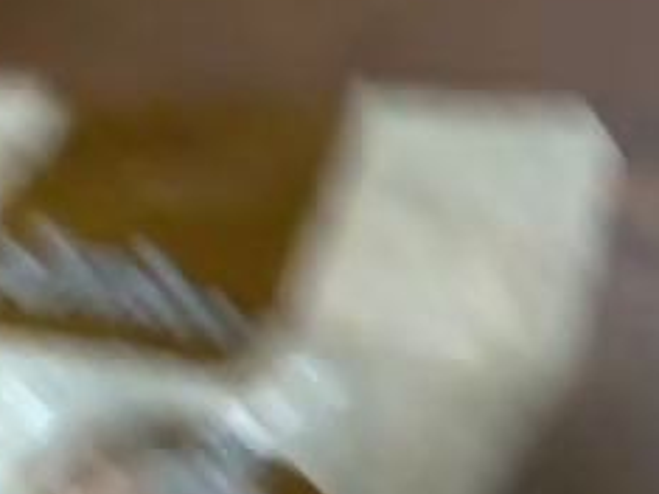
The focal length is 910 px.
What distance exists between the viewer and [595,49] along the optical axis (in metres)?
0.174

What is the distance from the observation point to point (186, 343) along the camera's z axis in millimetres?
156

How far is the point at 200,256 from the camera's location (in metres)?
0.167

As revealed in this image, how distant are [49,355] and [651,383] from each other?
0.101 meters

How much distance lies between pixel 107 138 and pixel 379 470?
8.8 cm

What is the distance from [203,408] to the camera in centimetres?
15.3

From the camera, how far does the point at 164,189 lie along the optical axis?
178 millimetres

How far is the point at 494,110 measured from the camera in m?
0.175

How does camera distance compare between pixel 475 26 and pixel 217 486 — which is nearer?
pixel 217 486

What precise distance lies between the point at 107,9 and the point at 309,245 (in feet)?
0.265

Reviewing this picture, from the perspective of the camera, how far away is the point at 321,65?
188 mm

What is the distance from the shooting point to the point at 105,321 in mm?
160

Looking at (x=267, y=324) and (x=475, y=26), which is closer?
(x=267, y=324)

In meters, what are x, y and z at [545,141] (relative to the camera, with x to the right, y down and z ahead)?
(0.037, -0.018, 0.171)

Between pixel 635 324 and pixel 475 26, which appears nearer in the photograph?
pixel 635 324

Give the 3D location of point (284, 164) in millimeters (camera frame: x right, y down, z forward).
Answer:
(-9, -16, 178)

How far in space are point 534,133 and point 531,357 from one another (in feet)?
0.132

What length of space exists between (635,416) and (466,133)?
0.057 meters

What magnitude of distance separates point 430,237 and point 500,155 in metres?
0.019

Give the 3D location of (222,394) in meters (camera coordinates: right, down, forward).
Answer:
(-0.019, 0.025, 0.155)

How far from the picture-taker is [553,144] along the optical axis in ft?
0.560
